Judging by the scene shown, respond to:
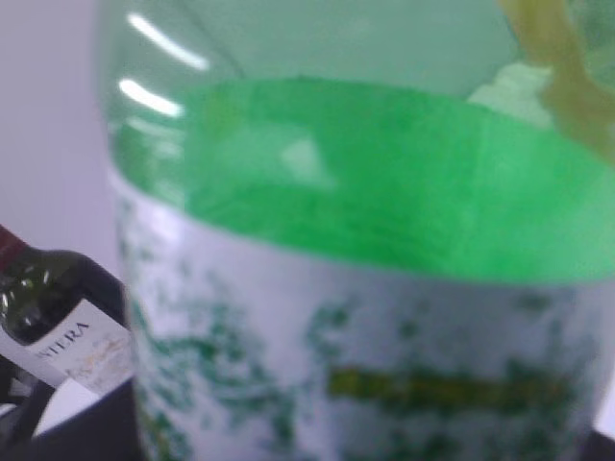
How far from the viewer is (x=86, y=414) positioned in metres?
0.072

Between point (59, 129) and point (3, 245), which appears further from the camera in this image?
point (59, 129)

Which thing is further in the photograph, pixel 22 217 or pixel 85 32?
pixel 22 217

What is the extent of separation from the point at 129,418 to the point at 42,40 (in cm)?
41.9

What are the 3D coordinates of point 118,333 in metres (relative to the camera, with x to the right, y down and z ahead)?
(-0.120, 0.073, 0.298)

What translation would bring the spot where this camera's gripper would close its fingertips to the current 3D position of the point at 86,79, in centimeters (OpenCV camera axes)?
(-19.7, -15.3, 29.4)

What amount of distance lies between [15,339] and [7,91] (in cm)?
23.8

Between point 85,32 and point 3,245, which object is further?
point 85,32

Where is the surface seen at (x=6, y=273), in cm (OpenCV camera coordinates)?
(-17.7, 3.2, 27.6)

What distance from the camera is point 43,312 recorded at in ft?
0.911

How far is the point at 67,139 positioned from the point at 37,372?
0.985 feet

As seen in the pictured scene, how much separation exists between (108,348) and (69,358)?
2.2 cm

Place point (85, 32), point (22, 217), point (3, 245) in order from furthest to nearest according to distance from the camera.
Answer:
1. point (22, 217)
2. point (85, 32)
3. point (3, 245)

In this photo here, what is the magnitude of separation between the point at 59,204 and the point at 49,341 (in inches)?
8.66

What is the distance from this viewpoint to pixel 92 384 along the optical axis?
0.991 ft

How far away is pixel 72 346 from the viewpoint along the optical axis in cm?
28.6

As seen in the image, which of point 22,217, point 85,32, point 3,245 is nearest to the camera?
point 3,245

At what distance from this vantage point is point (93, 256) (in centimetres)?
49.3

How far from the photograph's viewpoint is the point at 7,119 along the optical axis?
420 millimetres

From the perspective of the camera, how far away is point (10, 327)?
0.278 m

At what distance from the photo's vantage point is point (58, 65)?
40.6 centimetres

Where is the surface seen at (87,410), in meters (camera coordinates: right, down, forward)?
(-0.034, 0.030, 0.073)

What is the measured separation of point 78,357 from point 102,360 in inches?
0.54

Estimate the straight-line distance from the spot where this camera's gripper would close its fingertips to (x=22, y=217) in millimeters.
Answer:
446

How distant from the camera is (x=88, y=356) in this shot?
292 mm
